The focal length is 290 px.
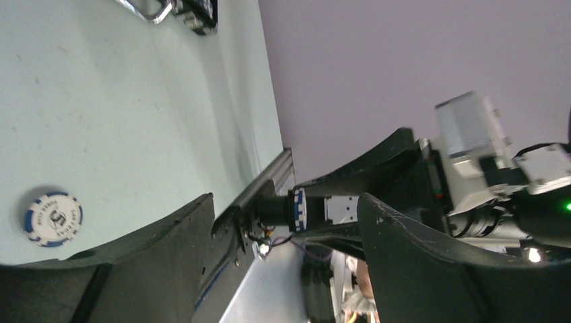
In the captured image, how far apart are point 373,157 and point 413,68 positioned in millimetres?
577

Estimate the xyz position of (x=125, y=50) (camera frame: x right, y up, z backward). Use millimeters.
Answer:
(-170, 117, -301)

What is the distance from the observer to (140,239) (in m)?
0.087

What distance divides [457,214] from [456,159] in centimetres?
8.2

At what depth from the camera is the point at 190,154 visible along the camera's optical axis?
0.399 m

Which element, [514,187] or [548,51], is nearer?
[514,187]

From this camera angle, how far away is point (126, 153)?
293 millimetres

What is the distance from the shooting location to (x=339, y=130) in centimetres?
81.5

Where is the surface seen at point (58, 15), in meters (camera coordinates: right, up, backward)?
(-0.189, 0.121, -0.236)

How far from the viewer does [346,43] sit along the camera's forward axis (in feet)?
2.404

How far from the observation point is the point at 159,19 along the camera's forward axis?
33.5cm

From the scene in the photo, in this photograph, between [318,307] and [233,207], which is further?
[318,307]

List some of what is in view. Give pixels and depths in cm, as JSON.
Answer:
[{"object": "loose chip", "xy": [52, 218], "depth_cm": 21.7}]

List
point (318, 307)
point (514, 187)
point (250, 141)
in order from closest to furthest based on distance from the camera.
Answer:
point (514, 187) < point (250, 141) < point (318, 307)

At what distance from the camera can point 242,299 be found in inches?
20.20

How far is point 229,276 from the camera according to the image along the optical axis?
467 mm

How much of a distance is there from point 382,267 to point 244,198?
0.445 meters

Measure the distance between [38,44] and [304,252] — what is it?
2.732 feet
